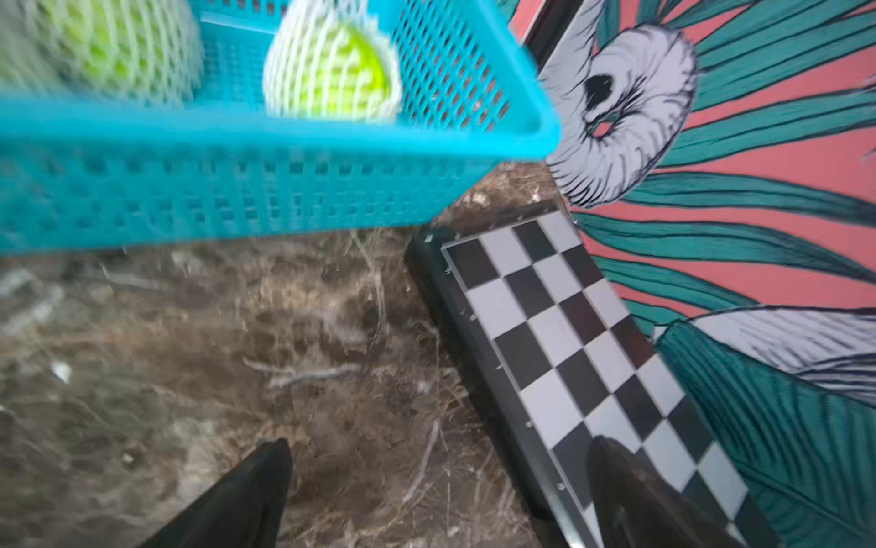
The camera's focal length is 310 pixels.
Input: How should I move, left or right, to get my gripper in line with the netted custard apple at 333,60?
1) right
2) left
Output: 2)
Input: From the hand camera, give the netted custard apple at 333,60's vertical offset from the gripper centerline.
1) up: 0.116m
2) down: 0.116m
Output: 1)
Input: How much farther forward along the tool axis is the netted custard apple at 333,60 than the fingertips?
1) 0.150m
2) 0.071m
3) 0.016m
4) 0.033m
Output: 1)
